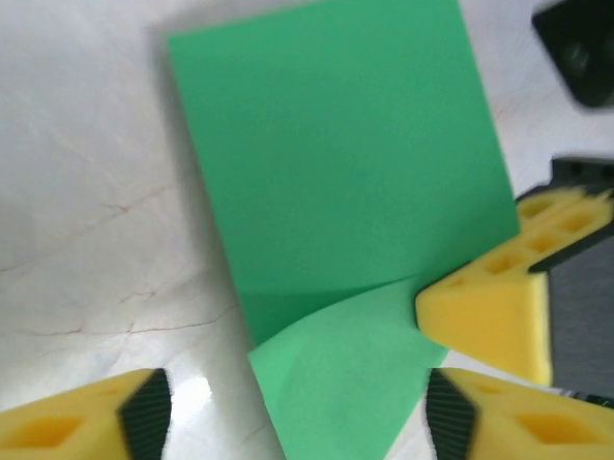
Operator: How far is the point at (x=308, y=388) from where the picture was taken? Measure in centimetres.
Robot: 14
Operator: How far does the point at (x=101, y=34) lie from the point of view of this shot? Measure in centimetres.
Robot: 13
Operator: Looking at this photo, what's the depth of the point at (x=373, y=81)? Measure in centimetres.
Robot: 13
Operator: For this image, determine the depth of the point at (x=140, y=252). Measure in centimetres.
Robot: 13
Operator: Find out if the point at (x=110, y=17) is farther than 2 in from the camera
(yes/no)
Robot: Yes
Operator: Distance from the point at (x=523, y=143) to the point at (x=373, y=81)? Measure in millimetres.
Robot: 233
